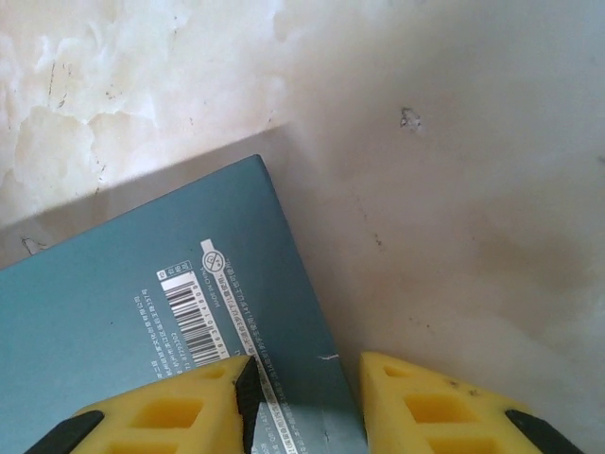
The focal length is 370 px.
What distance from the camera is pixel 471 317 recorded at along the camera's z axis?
0.262ft

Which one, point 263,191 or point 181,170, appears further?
point 181,170

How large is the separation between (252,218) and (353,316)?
0.035 meters

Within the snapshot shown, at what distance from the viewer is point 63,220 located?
0.445ft

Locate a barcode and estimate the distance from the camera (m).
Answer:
(184,317), 0.093 m

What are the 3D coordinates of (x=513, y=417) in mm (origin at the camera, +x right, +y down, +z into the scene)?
(35, 31, 61)

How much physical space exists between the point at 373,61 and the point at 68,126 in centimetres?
10.4

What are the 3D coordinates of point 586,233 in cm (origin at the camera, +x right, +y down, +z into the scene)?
(5.2, 0.0, 6.8)

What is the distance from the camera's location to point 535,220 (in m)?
0.071

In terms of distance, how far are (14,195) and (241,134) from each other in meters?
0.112

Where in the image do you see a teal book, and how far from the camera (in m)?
[143,285], 0.094 m

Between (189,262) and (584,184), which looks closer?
(584,184)

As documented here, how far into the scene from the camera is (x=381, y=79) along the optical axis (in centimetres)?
7.7

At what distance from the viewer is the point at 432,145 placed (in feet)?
0.249

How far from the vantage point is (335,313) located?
0.094m

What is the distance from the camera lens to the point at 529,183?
70 mm

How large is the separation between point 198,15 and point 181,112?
0.024m

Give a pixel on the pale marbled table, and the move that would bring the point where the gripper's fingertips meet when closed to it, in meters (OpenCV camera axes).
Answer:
[143,85], offset (-0.046, -0.077, 0.012)

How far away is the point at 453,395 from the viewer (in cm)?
6.9

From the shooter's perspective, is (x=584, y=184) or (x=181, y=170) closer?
(x=584, y=184)
